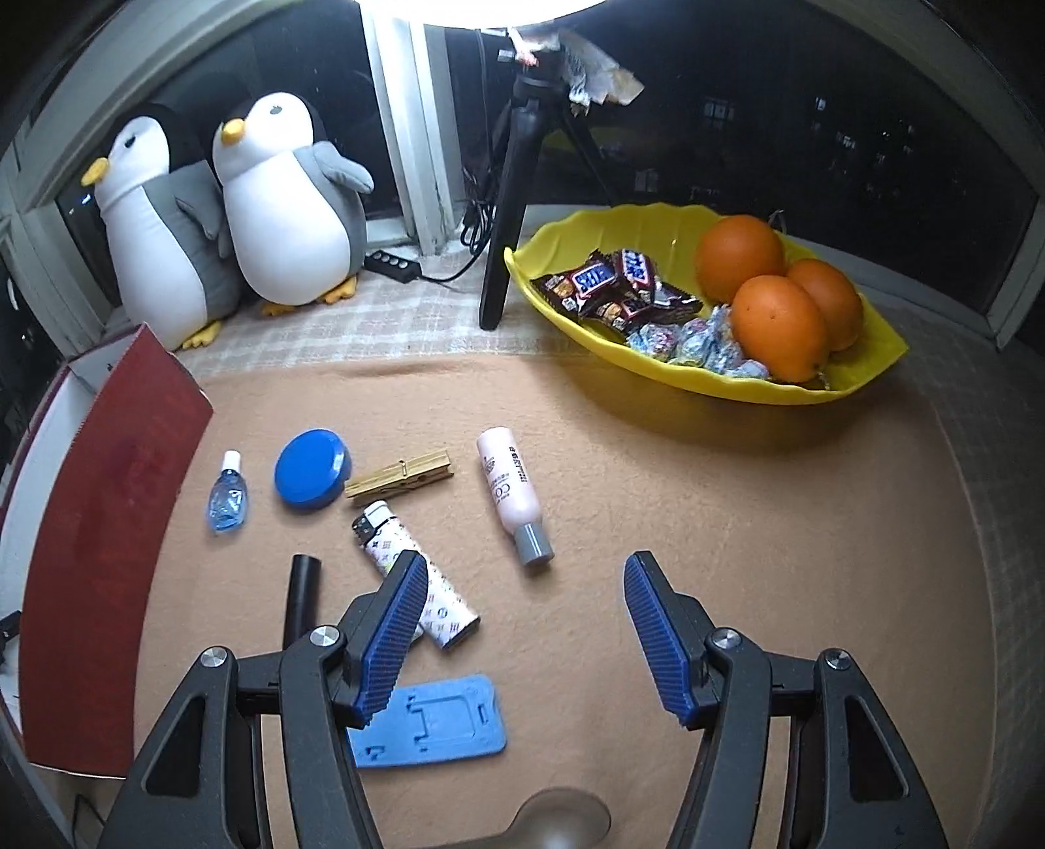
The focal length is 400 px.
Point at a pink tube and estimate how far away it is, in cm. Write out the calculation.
Location: (511, 483)
Opposite edges: (490, 429), (538, 566)
Apparent size = √((538 − 490)² + (566 − 429)²) = 145 px
True size ≈ 7.4 cm
Distance = focal length × true size ÷ apparent size = 400 × 7.4 ÷ 145 = 20.4 cm
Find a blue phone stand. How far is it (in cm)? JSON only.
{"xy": [432, 722], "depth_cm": 14.6}
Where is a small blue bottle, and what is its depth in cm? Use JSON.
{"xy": [225, 499], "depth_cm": 20.1}
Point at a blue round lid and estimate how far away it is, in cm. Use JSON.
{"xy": [311, 467], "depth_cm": 21.1}
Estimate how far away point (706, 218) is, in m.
0.28
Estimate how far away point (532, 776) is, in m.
0.14
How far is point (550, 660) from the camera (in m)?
0.17
